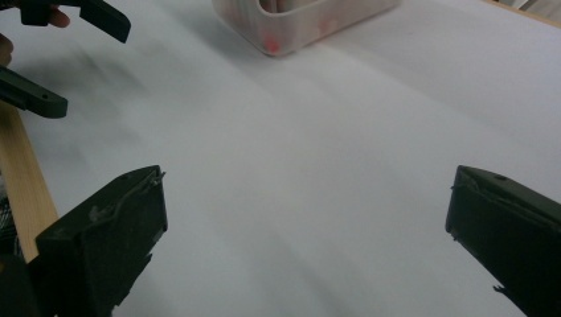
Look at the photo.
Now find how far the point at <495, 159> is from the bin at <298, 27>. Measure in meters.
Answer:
~0.200 meters.
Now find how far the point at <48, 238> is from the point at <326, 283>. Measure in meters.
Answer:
~0.147 meters.
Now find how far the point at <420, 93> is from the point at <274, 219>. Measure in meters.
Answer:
~0.180 meters.
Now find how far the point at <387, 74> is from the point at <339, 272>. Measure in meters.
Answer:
~0.196 meters.
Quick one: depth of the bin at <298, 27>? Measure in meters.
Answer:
~0.271 meters.
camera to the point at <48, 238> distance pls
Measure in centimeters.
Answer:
~5.3 centimeters.
